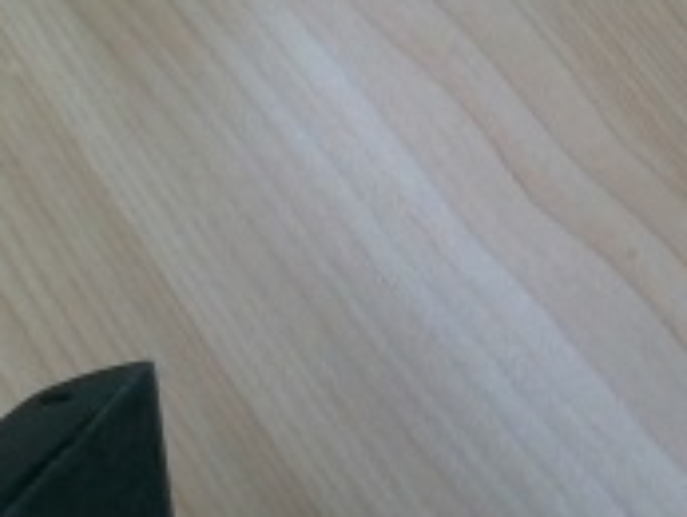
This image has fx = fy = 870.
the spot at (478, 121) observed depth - 0.179 m
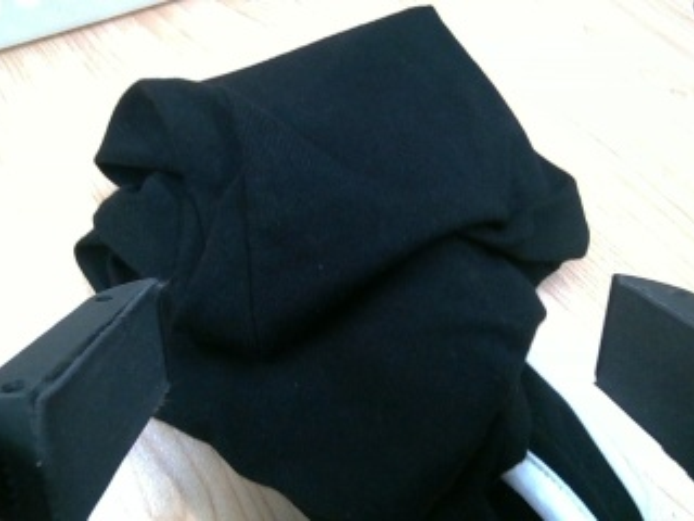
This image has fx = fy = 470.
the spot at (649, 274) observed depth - 0.193 m
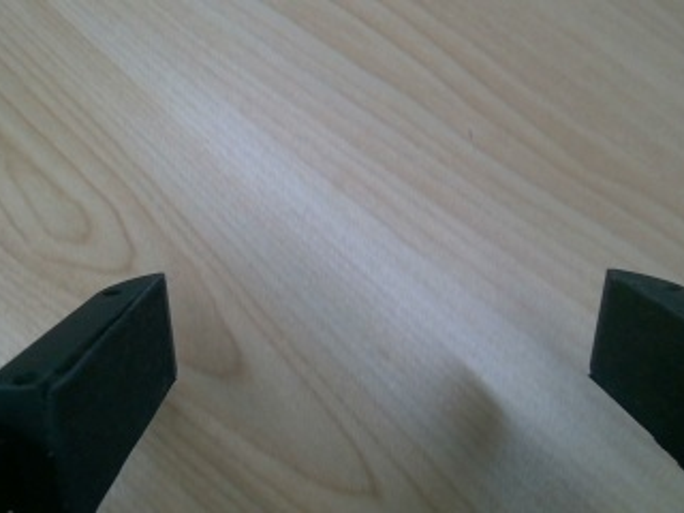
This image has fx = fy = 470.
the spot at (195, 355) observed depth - 0.106 m
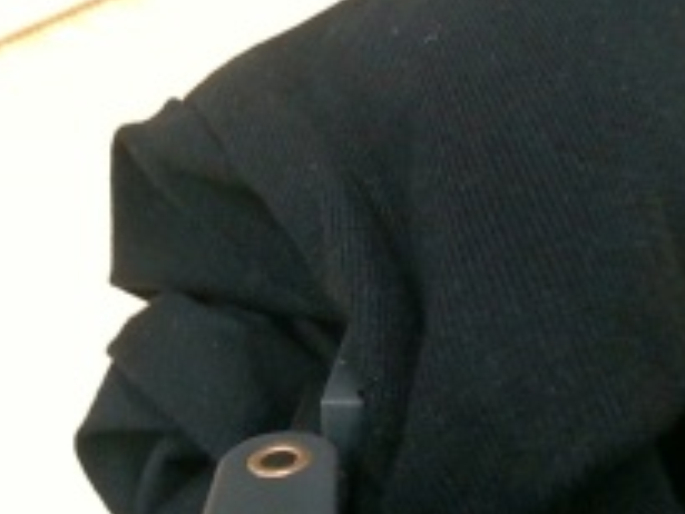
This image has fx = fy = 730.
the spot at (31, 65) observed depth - 0.195 m
